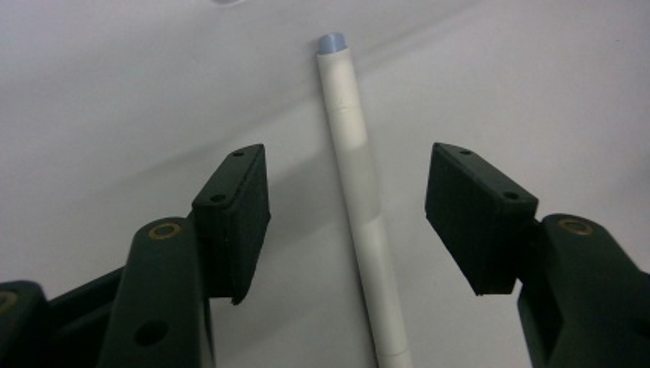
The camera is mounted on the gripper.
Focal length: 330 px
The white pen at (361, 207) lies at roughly 130 mm from the camera.
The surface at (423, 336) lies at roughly 138 mm from the camera.
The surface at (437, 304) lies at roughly 139 mm from the camera.
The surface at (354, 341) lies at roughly 132 mm from the camera.
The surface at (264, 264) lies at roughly 126 mm from the camera.
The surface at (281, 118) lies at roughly 129 mm from the camera.
